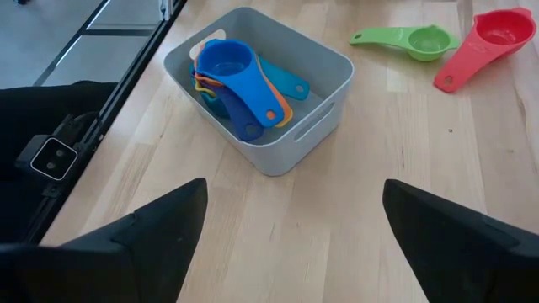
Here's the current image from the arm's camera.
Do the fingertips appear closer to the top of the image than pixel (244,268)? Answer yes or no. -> Yes.
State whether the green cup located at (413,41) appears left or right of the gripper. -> Right.
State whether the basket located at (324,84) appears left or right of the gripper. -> Right.
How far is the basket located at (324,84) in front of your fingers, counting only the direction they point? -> 9.3 in.
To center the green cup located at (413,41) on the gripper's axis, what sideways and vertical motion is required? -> 7.2 in right, 2.5 in up.
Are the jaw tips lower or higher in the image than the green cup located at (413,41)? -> Lower.
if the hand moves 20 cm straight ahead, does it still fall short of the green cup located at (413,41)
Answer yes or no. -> Yes.
